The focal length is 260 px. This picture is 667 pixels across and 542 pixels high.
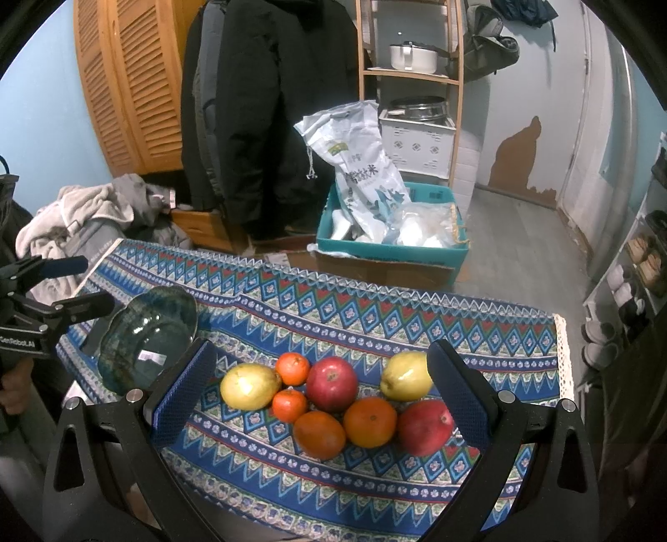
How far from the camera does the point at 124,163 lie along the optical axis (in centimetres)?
87.7

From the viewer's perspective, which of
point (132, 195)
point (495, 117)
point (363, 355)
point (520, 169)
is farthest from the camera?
point (520, 169)

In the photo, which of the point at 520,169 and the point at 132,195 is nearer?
the point at 132,195

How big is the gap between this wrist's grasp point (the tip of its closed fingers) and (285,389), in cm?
22.3

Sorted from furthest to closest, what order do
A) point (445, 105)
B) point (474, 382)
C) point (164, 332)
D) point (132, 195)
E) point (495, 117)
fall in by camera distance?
point (495, 117)
point (132, 195)
point (445, 105)
point (164, 332)
point (474, 382)

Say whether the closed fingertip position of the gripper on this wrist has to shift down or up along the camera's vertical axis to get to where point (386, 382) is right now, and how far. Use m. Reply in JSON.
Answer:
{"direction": "down", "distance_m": 0.107}

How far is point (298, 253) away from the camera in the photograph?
84.2 centimetres

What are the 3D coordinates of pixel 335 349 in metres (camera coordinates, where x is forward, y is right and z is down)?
(0.381, 0.019, 0.121)

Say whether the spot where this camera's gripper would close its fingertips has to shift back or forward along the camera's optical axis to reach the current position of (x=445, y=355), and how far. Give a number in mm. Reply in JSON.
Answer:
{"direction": "back", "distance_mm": 38}

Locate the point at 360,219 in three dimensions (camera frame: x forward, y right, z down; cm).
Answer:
(61.1, 9.1, -12.1)

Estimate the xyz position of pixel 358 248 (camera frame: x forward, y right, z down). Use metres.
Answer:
(0.564, 0.079, -0.048)

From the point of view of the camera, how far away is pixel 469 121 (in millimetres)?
782

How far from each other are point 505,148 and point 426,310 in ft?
4.698

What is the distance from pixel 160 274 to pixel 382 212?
554mm

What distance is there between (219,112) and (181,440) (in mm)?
684

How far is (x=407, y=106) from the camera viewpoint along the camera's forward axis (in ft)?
2.223

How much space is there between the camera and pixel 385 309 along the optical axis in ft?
1.309

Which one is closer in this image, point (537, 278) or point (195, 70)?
point (195, 70)

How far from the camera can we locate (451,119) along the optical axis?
2.086 feet

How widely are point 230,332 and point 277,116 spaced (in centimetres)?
52.5

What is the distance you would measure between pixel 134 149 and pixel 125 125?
122mm

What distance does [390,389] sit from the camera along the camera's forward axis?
29.3cm

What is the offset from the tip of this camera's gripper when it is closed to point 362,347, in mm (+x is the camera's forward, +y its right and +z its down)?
(249, 60, 83)

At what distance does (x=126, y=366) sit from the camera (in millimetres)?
361

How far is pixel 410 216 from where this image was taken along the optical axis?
22.29 inches

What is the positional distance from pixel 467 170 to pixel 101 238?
1412mm

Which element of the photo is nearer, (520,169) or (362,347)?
(362,347)
